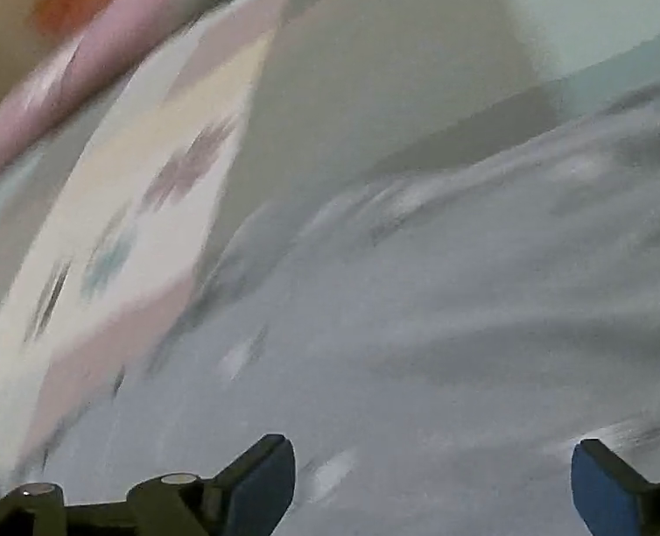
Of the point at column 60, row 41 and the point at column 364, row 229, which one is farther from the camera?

point at column 60, row 41

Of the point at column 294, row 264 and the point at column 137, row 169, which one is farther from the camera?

point at column 137, row 169

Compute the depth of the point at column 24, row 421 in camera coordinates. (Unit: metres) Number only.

0.44

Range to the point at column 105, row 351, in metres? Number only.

0.43

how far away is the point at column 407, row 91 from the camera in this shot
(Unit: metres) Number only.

0.40

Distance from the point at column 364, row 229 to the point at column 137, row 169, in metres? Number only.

0.41

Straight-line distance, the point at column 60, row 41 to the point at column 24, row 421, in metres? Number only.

2.80

